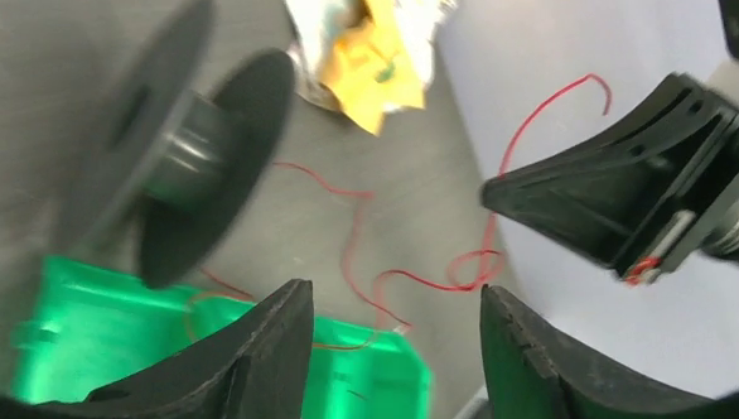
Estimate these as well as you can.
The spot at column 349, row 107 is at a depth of sixty-one centimetres.
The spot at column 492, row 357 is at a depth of twelve centimetres.
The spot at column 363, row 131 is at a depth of sixty-seven centimetres.
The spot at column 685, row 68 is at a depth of sixty-four centimetres.
